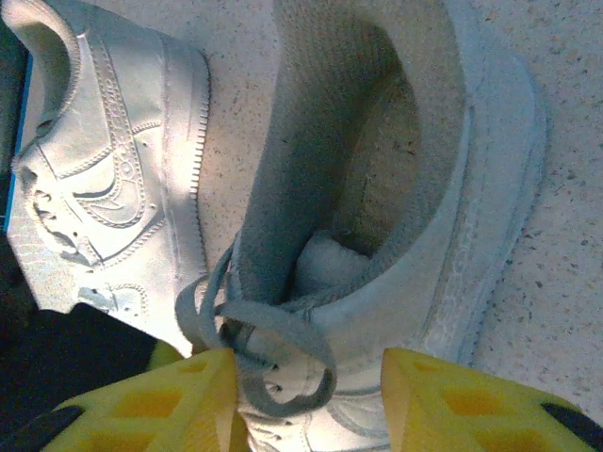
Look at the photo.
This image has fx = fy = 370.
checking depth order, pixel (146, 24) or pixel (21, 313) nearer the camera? pixel (21, 313)
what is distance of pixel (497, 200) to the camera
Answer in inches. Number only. 4.1
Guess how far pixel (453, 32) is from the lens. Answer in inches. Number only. 3.0
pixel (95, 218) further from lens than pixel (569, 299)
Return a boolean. True
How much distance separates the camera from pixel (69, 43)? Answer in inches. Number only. 8.3
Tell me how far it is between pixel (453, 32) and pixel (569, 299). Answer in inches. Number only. 4.8
